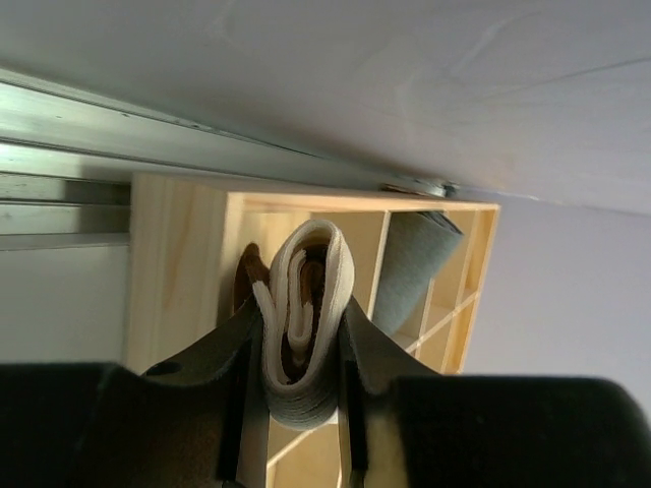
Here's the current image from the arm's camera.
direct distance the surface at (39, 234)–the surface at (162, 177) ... 4cm
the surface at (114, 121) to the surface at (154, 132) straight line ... 2cm
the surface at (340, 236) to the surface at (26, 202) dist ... 10cm
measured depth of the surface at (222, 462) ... 7cm
